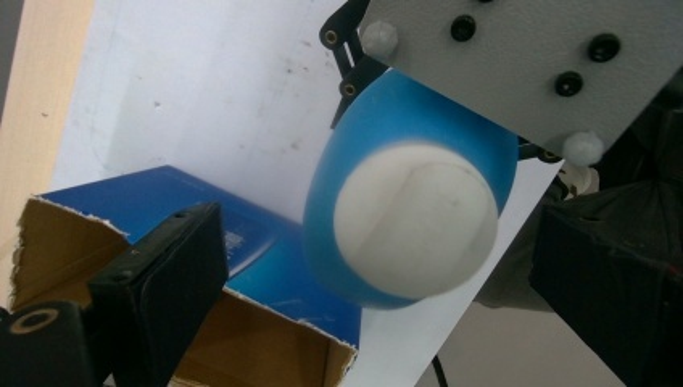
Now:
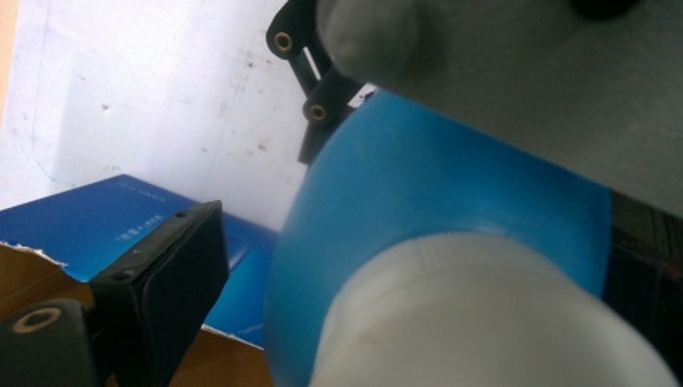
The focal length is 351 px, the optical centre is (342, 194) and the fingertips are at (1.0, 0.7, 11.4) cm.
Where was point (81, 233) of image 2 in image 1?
[137, 210]
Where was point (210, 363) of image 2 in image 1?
[230, 342]
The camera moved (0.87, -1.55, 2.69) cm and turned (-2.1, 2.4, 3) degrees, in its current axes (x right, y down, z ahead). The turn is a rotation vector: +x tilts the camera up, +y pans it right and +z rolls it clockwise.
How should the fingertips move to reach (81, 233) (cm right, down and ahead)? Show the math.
Same point in image 1: (137, 210)
Lens distortion: small
Corrected for the turn = (137, 210) rotated by (2.1, -2.4, -3) degrees = (118, 209)
Disparity in x = 118 - 81 = 37 px
Pixels from centre = 118 - 342 = -224 px
Depth = (focal length × move right - pixels from centre × move ahead) / disparity = (351 × 0.87 - (-224) × 2.69) / 37 = (305.37 - (-602.56)) / 37 = 907.93 / 37 = 24.5 cm
Right of the camera ≈ -18.4 cm
Down from the camera ≈ 2.7 cm
From the fingertips = (right, down, depth) - fingertips = (-18.4, 2.7, 24.5) - (1.0, 0.7, 11.4) = (-19.4, 2.0, 13.1) cm
Between the fingers? no
